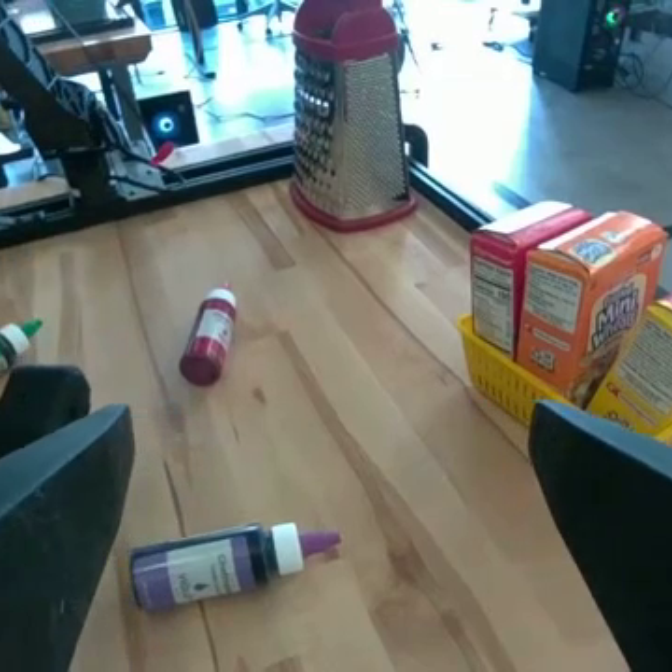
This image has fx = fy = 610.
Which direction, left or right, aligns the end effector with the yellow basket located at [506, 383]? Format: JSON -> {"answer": "right"}
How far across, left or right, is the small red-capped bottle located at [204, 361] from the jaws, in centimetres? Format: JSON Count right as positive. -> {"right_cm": -7.8}
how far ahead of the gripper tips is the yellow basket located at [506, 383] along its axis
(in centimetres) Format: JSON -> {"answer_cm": 28.3}
